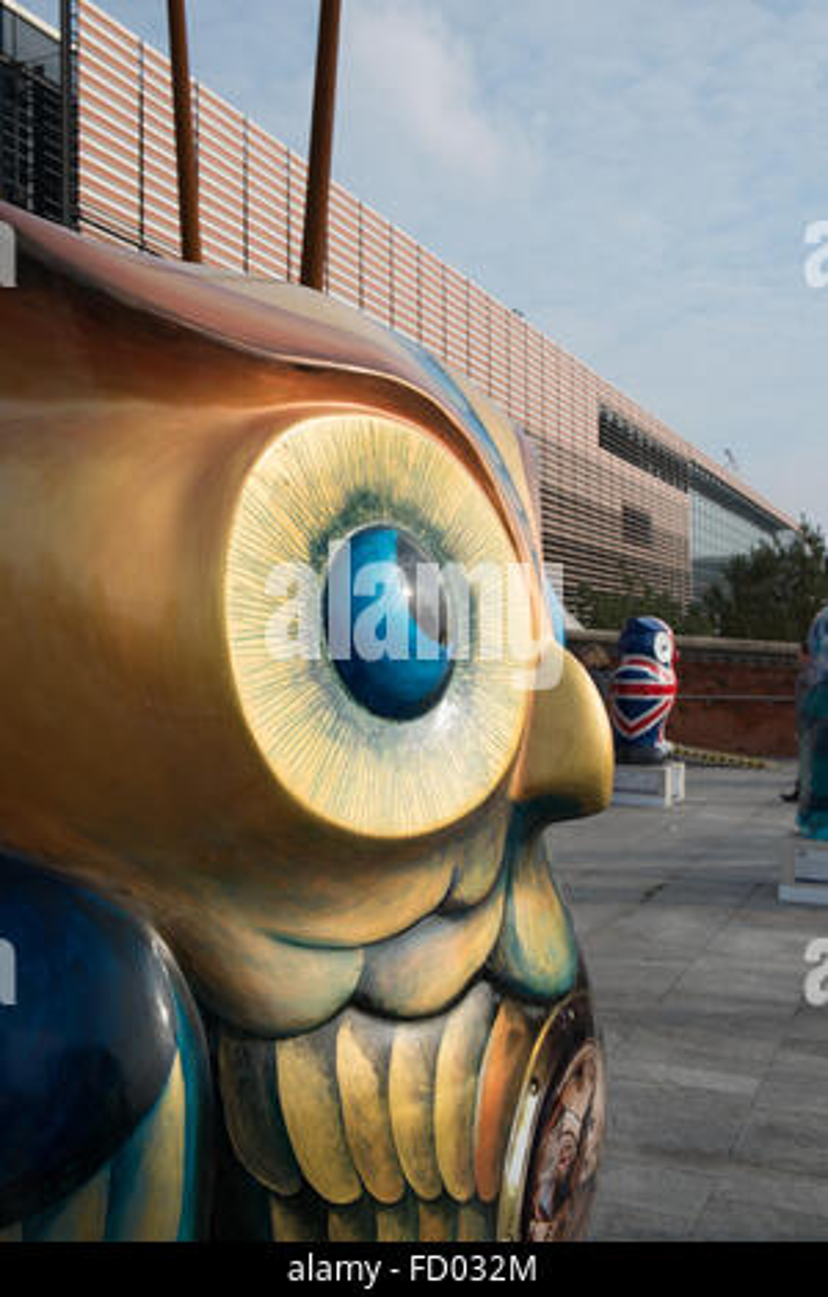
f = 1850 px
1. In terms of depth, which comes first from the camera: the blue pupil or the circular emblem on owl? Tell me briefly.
Looks like the blue pupil.
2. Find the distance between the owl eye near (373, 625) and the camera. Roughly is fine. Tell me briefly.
I'd say 5 ft.
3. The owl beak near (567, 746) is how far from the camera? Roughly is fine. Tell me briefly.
I'd estimate 6 ft.
